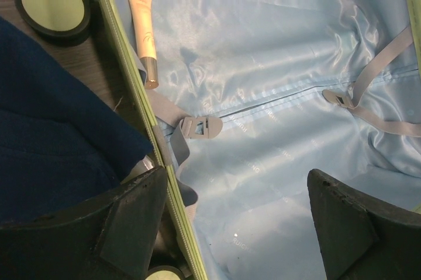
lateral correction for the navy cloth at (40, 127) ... left
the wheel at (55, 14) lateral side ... left
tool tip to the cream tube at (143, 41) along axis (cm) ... 17.1
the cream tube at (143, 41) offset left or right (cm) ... 10.1 to the left
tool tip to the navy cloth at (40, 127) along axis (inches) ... 1.2
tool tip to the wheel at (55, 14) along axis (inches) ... 5.8
